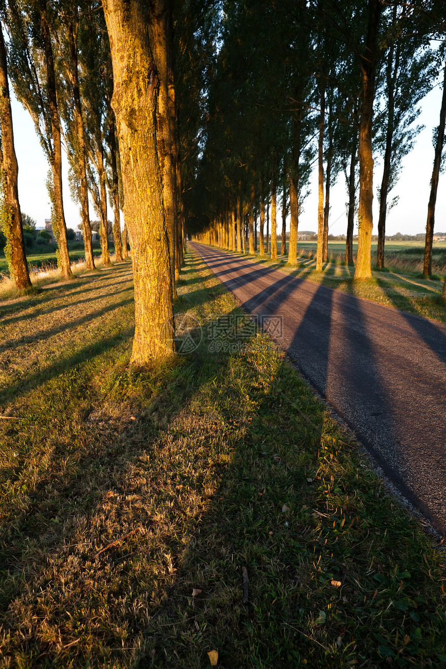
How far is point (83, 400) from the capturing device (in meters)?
4.01

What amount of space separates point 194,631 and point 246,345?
4627 millimetres

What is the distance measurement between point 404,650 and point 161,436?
8.08ft

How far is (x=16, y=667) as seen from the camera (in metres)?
1.43

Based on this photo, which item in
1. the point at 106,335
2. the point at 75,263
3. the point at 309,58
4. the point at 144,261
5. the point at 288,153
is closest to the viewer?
the point at 144,261

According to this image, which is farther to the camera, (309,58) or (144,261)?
(309,58)

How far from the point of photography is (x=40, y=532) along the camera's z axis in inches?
85.8

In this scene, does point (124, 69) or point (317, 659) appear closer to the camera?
point (317, 659)

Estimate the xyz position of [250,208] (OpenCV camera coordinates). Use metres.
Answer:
(3.17, -14.36, 32.19)

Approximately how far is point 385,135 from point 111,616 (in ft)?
80.9

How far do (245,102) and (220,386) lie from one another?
68.7 feet

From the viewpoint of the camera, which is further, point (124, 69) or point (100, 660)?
point (124, 69)

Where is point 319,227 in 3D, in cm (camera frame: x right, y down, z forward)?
(725, -799, 2112)

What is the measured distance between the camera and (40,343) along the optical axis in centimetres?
652

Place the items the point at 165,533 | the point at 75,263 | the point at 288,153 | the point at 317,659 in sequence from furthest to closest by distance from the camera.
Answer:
the point at 75,263 → the point at 288,153 → the point at 165,533 → the point at 317,659

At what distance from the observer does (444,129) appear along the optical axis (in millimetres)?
15070

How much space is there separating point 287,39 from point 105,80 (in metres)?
14.0

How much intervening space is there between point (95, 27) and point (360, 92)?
15.8 metres

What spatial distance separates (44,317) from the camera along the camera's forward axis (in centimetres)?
895

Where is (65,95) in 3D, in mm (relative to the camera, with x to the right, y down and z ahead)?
(-10899, -16536, 19516)

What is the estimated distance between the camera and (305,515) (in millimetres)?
2193

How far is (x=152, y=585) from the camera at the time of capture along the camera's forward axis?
1.77 metres

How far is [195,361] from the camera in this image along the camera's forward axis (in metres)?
5.13
